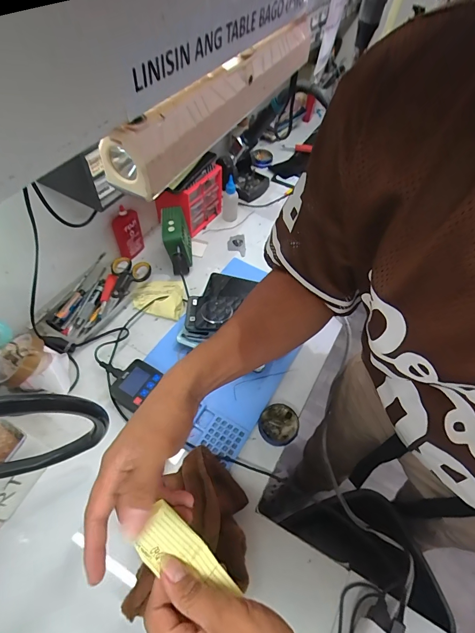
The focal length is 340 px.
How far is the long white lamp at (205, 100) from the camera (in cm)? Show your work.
Endpoints: (108, 182), (310, 35)
Real span ≈ 21.8 cm
Span in pixels = √((310 − 108)² + (182 − 35)²) = 250 px
Depth = focal length × real span / span in pixels = 340 × 21.8 / 250 = 29.6 cm
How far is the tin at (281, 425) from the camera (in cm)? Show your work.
Endpoints: (278, 403), (278, 446)
Real span ≈ 6.9 cm
Span in pixels = 446 − 403 = 43 px
Depth = focal length × real span / span in pixels = 340 × 6.9 / 43 = 54.6 cm
